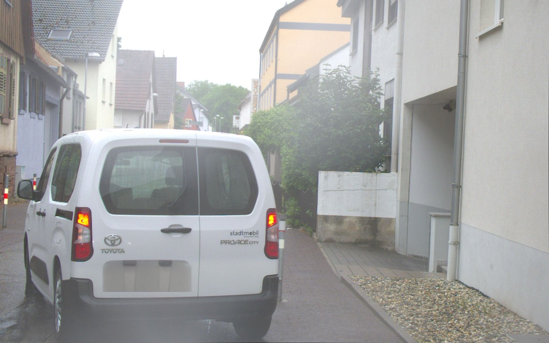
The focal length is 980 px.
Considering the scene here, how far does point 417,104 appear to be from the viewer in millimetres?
18092

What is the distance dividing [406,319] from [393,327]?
0.96 ft

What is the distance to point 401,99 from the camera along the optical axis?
20.3m

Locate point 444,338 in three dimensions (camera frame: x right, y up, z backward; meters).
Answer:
(1.52, -1.50, -8.65)

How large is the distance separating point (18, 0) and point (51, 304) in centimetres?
1744

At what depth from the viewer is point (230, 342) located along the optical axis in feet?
25.1

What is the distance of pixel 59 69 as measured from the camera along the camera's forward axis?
34.6 meters

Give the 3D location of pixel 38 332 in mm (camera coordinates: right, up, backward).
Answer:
(-2088, -1456, -8733)

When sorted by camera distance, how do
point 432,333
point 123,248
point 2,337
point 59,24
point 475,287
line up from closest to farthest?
point 123,248, point 2,337, point 432,333, point 475,287, point 59,24

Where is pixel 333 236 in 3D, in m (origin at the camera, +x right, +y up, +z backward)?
(1.16, -1.29, -18.67)

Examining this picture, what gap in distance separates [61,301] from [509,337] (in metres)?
3.92

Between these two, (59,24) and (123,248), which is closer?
(123,248)

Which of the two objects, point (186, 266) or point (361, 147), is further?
point (361, 147)

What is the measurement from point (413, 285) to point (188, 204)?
5.50 m

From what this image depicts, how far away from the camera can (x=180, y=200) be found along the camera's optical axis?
7.51m

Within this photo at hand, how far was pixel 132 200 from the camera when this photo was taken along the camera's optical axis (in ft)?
24.4

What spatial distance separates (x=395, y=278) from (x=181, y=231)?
21.2 feet

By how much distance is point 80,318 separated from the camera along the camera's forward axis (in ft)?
24.1

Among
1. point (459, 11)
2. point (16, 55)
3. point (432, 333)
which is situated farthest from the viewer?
point (16, 55)

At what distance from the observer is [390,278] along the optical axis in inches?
523

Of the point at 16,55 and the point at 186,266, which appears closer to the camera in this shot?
the point at 186,266

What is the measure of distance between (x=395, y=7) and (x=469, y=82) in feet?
30.4

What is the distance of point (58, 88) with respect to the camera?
3802 centimetres
